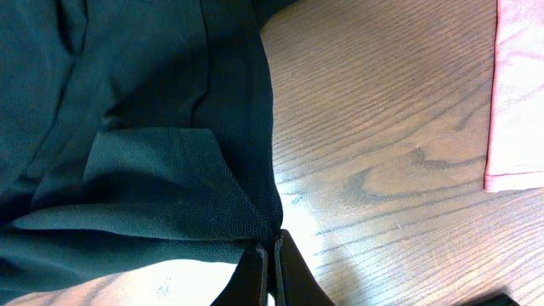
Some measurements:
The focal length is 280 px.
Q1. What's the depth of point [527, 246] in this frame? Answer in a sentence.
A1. The distance between the lens and point [527, 246] is 315 millimeters.

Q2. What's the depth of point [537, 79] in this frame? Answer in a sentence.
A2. The distance between the lens and point [537, 79] is 281 millimeters.

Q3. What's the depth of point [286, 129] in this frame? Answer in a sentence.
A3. The distance between the lens and point [286, 129] is 279 millimeters.

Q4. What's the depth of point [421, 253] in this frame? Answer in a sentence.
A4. The distance between the lens and point [421, 253] is 310 millimeters.

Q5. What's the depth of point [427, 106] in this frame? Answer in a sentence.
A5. The distance between the lens and point [427, 106] is 282 millimeters.

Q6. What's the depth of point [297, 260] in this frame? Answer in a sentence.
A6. The distance between the lens and point [297, 260] is 70 millimeters.

